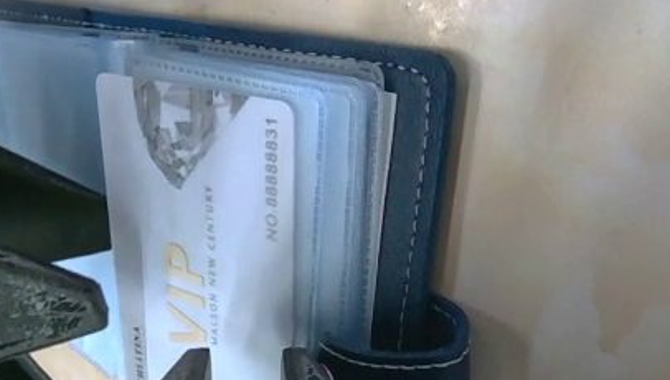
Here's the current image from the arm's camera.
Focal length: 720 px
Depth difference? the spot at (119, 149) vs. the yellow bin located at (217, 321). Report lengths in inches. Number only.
Not visible
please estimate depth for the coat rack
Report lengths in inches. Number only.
Not found
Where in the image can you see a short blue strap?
(400, 375)
